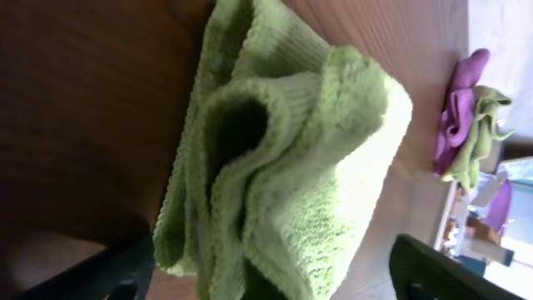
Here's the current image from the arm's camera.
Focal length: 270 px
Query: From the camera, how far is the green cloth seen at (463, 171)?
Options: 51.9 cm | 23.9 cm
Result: 51.9 cm
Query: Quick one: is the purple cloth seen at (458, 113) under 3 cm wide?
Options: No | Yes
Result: No
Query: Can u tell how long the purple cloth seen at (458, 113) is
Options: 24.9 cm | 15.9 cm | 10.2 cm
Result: 24.9 cm
